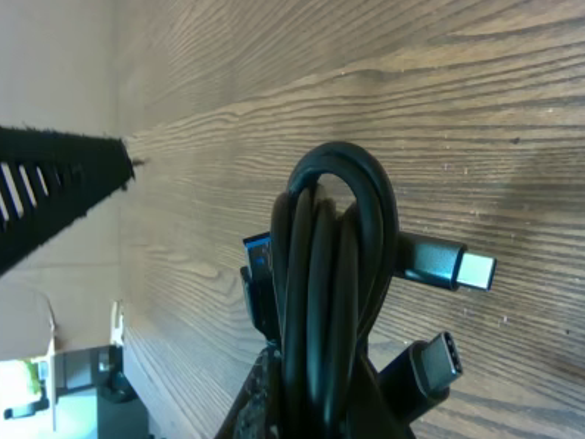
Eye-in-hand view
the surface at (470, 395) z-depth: 8.9 inches
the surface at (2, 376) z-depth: 135.3 inches
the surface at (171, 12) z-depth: 23.5 inches
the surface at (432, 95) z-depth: 9.4 inches
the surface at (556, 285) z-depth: 7.3 inches
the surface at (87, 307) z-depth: 34.4 inches
